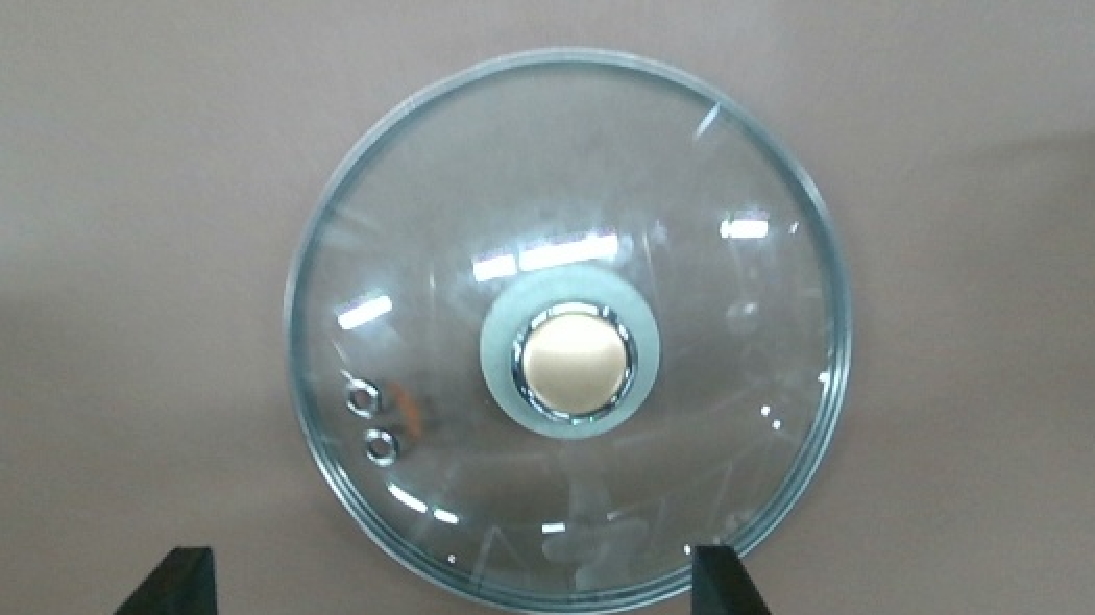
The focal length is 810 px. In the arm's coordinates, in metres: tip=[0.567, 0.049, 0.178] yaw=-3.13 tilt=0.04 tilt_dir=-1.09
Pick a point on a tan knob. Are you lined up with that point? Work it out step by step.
Tan knob: at (572, 363)
Where the gripper would land: (488, 395)
Gap right in the image ≈ 0.033 m
Gap up in the image ≈ 0.015 m
Image right, in the arm's axes = (cos(yaw), sin(yaw)) = (cos(-3.13), sin(-3.13)) = (-1.000, -0.012)
Image up, in the arm's axes = (-sin(yaw), cos(yaw)) = (0.012, -1.000)
Move = gap right * image right + gap up * image up = 0.033 * (-1.000, -0.012) + 0.015 * (0.012, -1.000) = (-0.033, -0.015) m
New position = tip + move = (0.567, 0.049) + (-0.033, -0.015) = (0.534, 0.034) m
Distance to move = sqrt((-0.033)^2 + (-0.015)^2) = 0.036 m
Lined up (within 0.02 m)? 0.036 >= 0.02, so no
